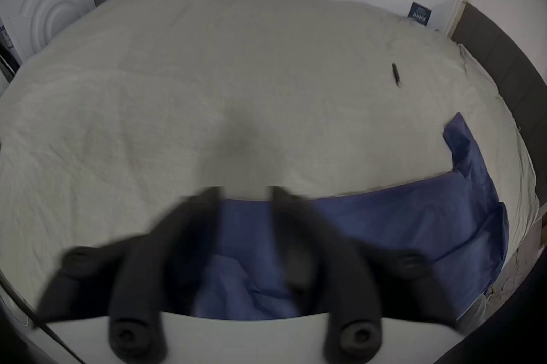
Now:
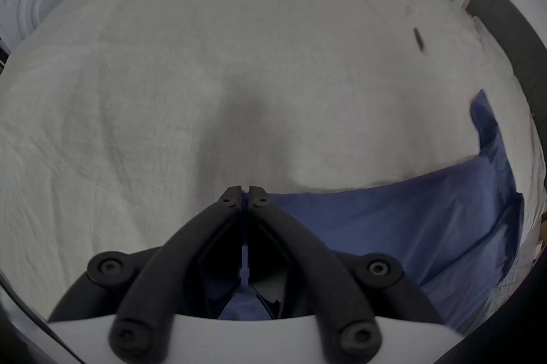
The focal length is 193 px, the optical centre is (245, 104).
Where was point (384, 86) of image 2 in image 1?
[357, 116]
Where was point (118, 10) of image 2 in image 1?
[133, 42]
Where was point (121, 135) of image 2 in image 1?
[140, 149]
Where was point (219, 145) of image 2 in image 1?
[220, 160]
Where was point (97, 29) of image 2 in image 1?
[114, 57]
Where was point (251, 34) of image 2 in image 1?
[247, 74]
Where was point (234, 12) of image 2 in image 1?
[234, 53]
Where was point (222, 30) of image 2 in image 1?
[224, 70]
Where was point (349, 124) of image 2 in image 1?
[323, 147]
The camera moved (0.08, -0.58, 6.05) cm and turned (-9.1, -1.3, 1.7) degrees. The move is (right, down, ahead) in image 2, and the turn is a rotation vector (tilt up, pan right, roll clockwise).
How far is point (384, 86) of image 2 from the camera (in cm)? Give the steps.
Match in image 1: (357, 116)
Lens distortion: too large to triangulate
Depth ~ 21.9 cm
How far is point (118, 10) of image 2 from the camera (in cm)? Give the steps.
Match in image 1: (133, 42)
Lens distortion: too large to triangulate
Depth ~ 32.5 cm
